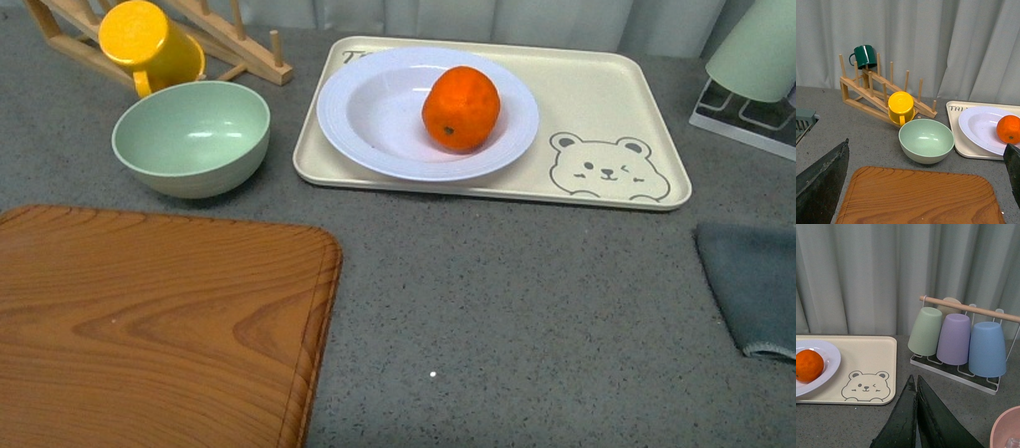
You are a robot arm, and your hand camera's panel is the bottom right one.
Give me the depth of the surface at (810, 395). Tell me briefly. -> Around 41.8 centimetres.
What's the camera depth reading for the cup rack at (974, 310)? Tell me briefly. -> About 46.0 centimetres.
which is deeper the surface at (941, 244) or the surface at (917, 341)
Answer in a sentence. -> The surface at (941, 244) lies farther out.
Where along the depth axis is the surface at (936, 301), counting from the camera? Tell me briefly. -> Somewhere near 49.9 centimetres.
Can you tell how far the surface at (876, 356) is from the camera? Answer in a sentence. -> It's roughly 56.2 centimetres from the lens.
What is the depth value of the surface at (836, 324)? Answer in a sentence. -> The depth is 64.2 centimetres.
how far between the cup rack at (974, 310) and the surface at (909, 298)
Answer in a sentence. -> It's about 23.5 centimetres.
